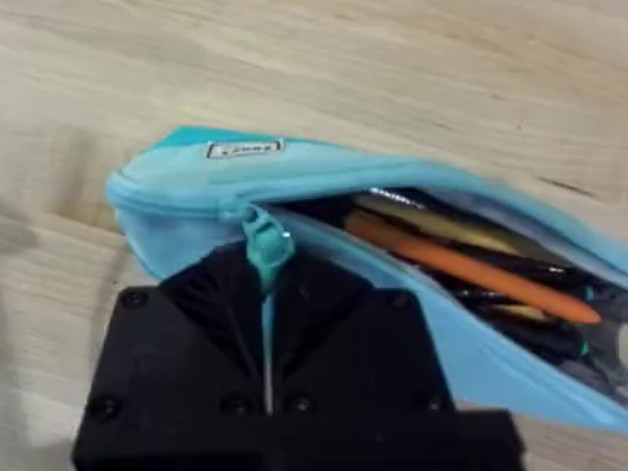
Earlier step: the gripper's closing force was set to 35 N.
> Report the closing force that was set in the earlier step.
The closing force was set to 35 N.
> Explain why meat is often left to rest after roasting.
Resting lets the juices settle back through the meat, so less runs out when it is cut.
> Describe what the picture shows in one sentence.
A black gripper is at the zipper pull of an open light-blue pouch that holds several pen-like items and lies on a pale wooden surface.
> What is the depth value of the orange pen at pixel (469, 264)? (Unit: cm)
Approximately 24 centimetres
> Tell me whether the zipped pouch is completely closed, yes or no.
No, the pouch is open.
> I want to know how far the spot at pixel (334, 22) is from the camera. (Unit: cm)
Approximately 28 centimetres
> Depth comparison between the bag at pixel (375, 258) and the spot at pixel (132, 100): which is farther?
The spot at pixel (132, 100)
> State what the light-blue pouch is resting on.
The light-blue pouch is on a pale wooden surface.
